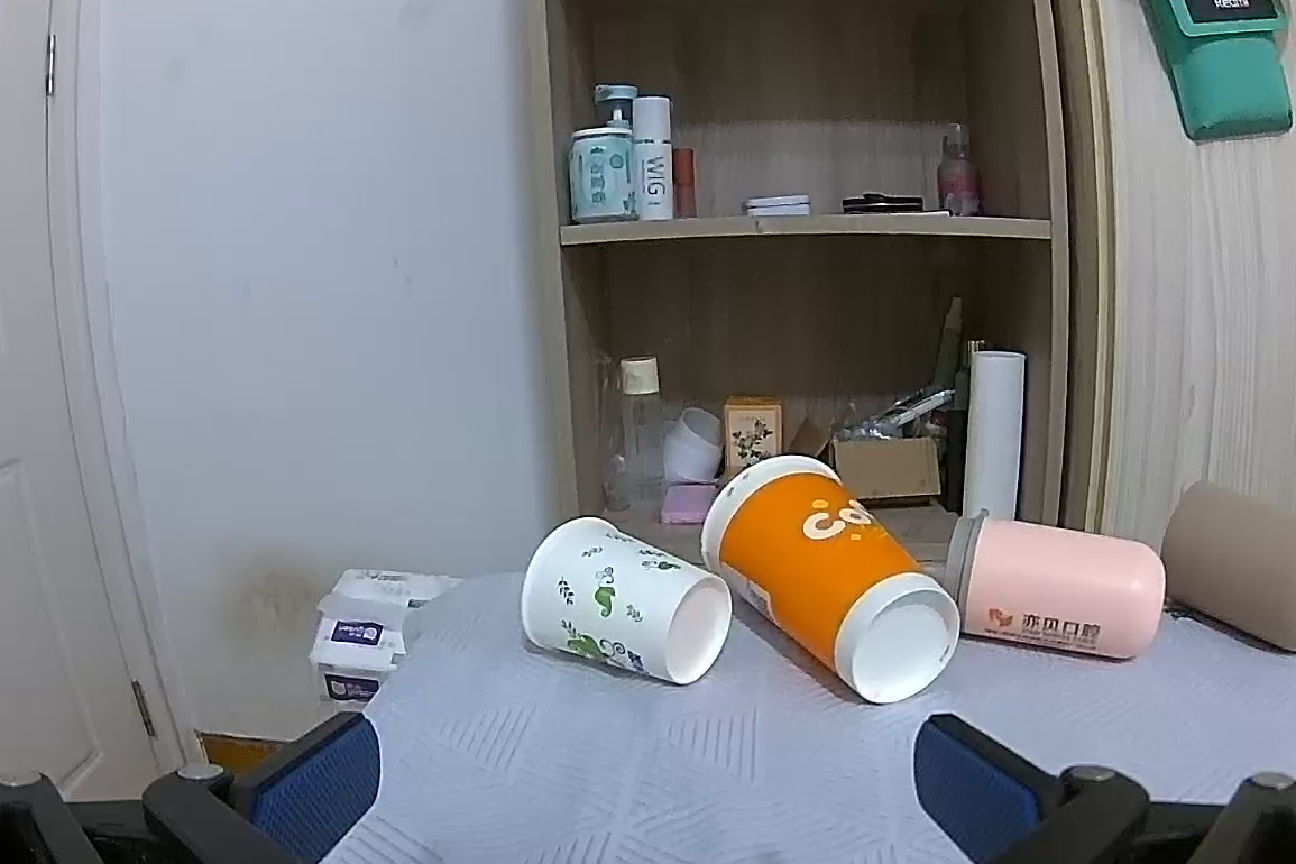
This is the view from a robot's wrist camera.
Estimate the distance from the camera to the white leaf-print paper cup at pixel (x=623, y=599). Measure in cm. Just the number.

37.6

In this image, is the white leaf-print paper cup at pixel (x=623, y=599) narrower than 4 cm? (Y/N)

N

Determine the physical width of the orange paper cup at pixel (x=825, y=577). Measure in cm. Just the number.

6.9

The white-clothed table at pixel (x=628, y=821) or the tan cup at pixel (x=1257, y=566), which one's closer?

white-clothed table

Can you tell how far the orange paper cup at pixel (x=825, y=577) is from the camera? Measure in cm. Just the number.

37.3

